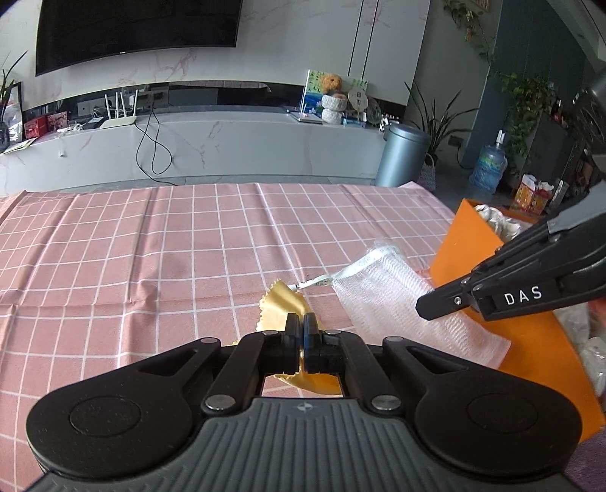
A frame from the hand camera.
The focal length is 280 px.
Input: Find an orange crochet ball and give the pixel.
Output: I can't answer that: there isn't an orange crochet ball in the photo.
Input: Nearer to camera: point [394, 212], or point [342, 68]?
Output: Point [394, 212], it seems.
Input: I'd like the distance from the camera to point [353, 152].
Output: Somewhere near 1.53 m.
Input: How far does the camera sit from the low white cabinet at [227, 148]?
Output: The low white cabinet at [227, 148] sits about 1.31 m away.
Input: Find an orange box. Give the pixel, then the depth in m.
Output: [458, 242], 0.30 m
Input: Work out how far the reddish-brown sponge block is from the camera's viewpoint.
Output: No reddish-brown sponge block in view, so I can't say.
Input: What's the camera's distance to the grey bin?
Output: Depth: 1.40 m.
